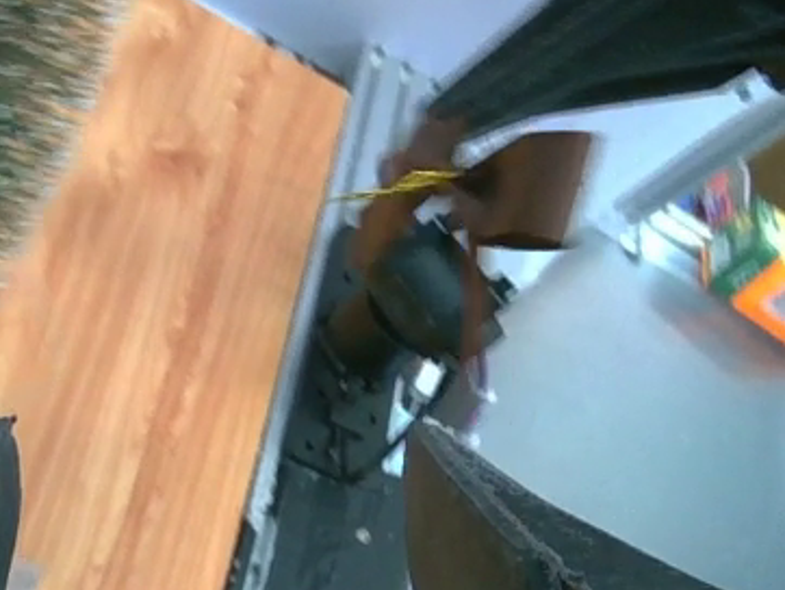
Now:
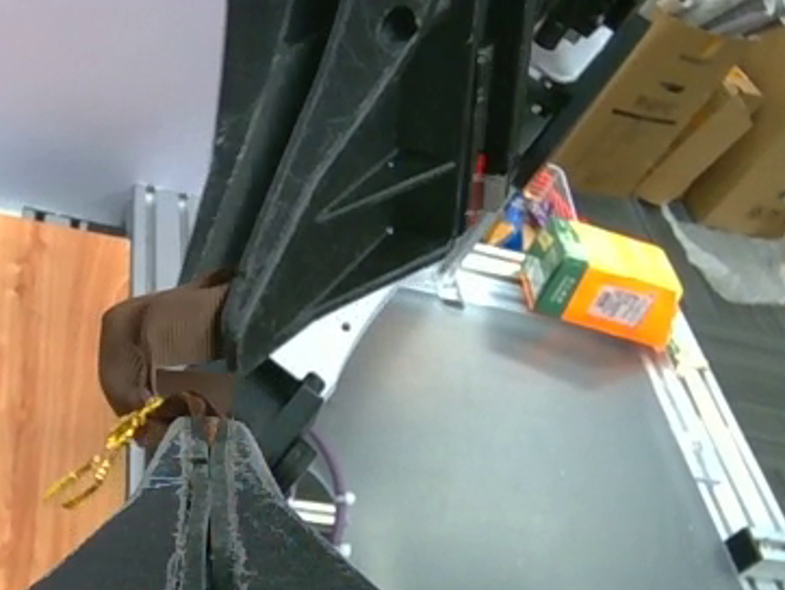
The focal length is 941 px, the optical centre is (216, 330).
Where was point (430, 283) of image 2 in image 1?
[615, 228]
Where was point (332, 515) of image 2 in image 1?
[472, 405]
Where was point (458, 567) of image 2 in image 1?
[567, 492]
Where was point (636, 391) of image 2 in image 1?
[778, 395]
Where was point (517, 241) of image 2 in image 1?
[707, 216]
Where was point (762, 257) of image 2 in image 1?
out of view
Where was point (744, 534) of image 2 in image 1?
out of view
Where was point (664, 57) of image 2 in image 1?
out of view
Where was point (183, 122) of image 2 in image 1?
out of view
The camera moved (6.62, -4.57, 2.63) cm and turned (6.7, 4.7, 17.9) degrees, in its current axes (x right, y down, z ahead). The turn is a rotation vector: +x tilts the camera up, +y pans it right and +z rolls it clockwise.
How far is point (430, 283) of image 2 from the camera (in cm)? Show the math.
Match in image 1: (615, 228)
Lens distortion: small
Without the rotation = (615, 228) rotated by (-6.7, -4.7, -17.9) degrees = (492, 237)
Disparity in x = 492 − 430 = 62 px
Pixels from centre = 492 − 216 = 276 px
Depth = (focal length × move right − pixels from centre × move ahead) / disparity = (941 × 6.62 − 276 × 2.63) / 62 = (6229.42 − 725.88) / 62 = 5503.54 / 62 = 88.8 cm
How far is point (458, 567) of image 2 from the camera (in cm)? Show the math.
Match in image 1: (567, 492)
Lens distortion: small
Without the rotation = (567, 492) rotated by (-6.7, -4.7, -17.9) degrees = (538, 496)
Disparity in x = 538 − 458 = 80 px
Pixels from centre = 538 − 216 = 322 px
Depth = (focal length × move right − pixels from centre × move ahead) / disparity = (941 × 6.62 − 322 × 2.63) / 80 = (6229.42 − 846.86) / 80 = 5382.56 / 80 = 67.3 cm
